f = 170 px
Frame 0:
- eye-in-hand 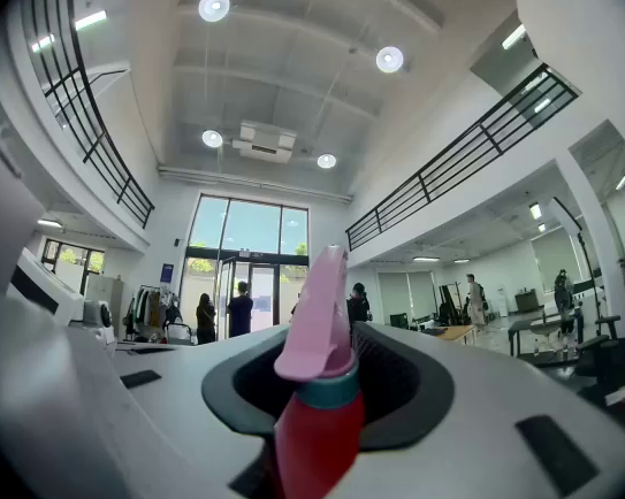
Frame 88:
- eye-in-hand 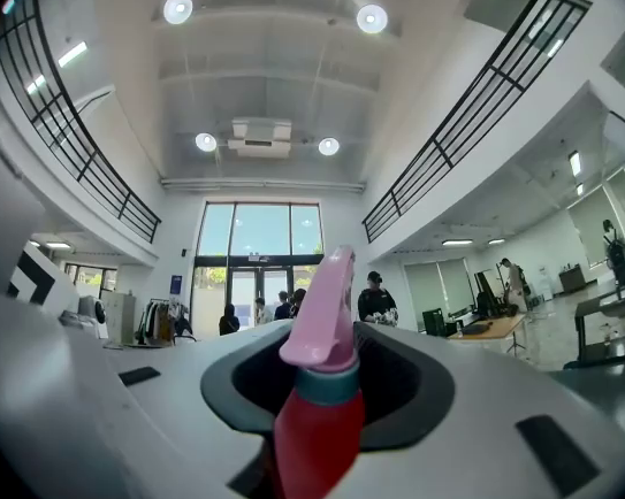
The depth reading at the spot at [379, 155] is 3.40 metres.
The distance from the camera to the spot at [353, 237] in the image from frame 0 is 4.50 metres.
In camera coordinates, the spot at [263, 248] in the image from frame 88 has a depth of 3.95 metres.
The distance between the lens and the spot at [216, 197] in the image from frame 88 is 4.02 metres.
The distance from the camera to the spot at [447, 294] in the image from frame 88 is 3.95 metres.
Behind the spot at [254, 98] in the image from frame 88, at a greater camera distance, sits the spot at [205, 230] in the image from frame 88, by 1.07 metres.
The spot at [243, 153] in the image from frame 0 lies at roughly 3.60 metres from the camera.
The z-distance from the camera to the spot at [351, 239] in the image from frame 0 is 4.64 metres.
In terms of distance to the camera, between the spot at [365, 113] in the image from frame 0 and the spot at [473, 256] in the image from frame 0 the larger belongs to the spot at [473, 256] in the image from frame 0.
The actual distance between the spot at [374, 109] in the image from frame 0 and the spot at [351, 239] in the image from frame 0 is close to 3.39 metres.
